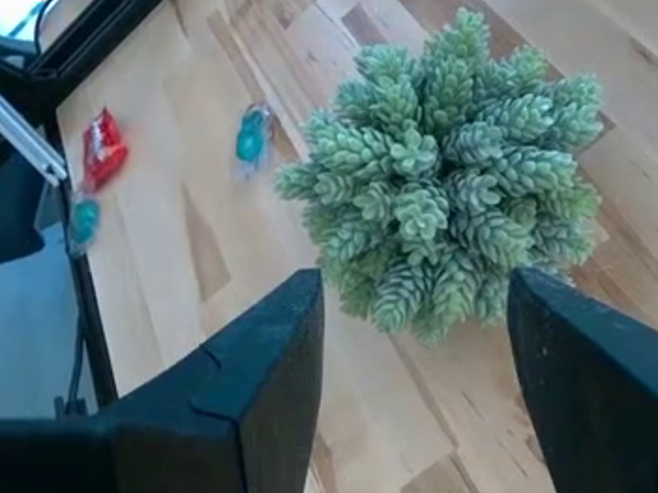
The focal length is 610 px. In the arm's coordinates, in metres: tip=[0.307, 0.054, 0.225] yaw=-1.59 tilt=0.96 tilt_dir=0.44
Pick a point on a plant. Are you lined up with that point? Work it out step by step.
Plant: pixel (450, 199)
Where the gripper would land, going straight down: (654, 415)
Error right in the picture ≈ -0.044 m
Error up in the picture ≈ 0.076 m
Picture right, in the arm's axes = (cos(yaw), sin(yaw)) = (cos(-1.59), sin(-1.59)) = (-0.019, -1.000)
Picture up, in the arm's axes = (-sin(yaw), cos(yaw)) = (1.000, -0.019)
Move = error right × picture right + error up × picture up = -0.044 × (-0.019, -1.000) + 0.076 × (1.000, -0.019) = (0.077, 0.043) m
New position = tip + move = (0.307, 0.054) + (0.077, 0.043) = (0.384, 0.097) m
Distance to move = √(0.077² + 0.043²) = 0.088 m
Lined up (within 0.02 m)? 0.088 ≥ 0.02, so no
